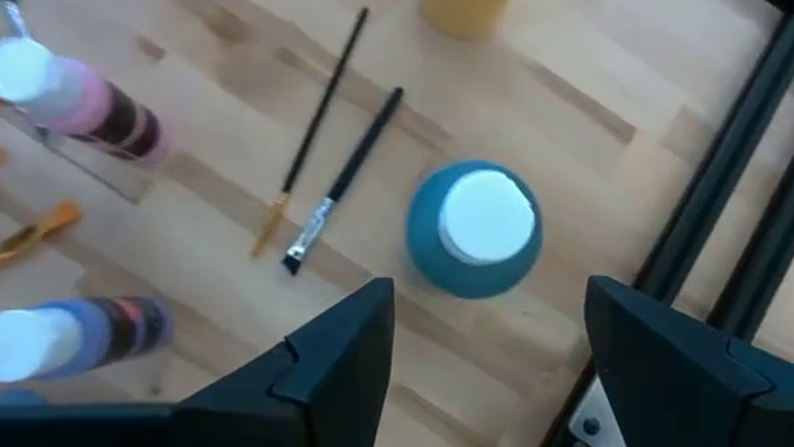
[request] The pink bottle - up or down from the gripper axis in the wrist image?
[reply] up
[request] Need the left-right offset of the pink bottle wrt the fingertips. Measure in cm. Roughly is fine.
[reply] 18 cm to the left
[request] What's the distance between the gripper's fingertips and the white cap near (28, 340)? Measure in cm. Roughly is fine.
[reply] 19 cm
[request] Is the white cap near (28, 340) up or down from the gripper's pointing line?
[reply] down
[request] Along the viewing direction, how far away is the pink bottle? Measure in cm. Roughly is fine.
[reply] 22 cm
